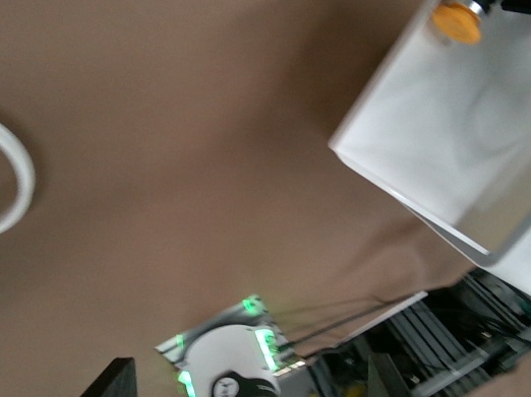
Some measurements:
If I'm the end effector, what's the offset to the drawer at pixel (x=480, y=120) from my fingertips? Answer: right: 9.0 inches; up: 5.6 inches; forward: 11.0 inches
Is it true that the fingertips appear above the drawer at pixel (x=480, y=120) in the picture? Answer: no
